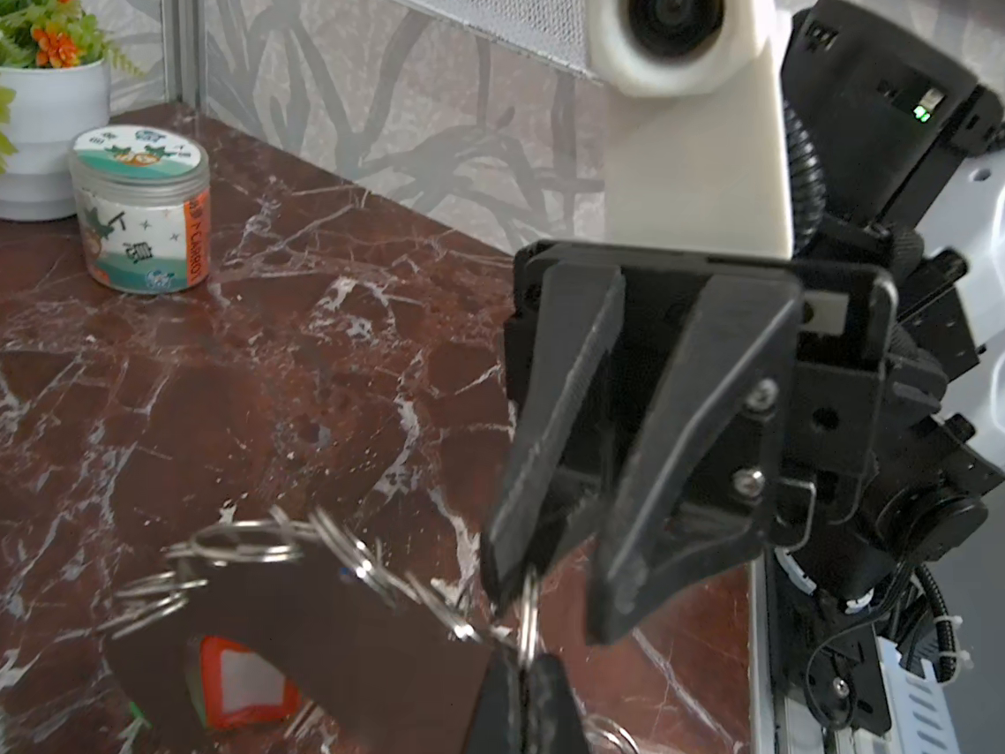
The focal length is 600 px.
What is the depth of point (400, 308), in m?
0.524
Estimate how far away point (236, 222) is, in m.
0.548
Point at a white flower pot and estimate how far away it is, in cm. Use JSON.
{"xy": [62, 100], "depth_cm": 41.8}
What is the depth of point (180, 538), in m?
0.313
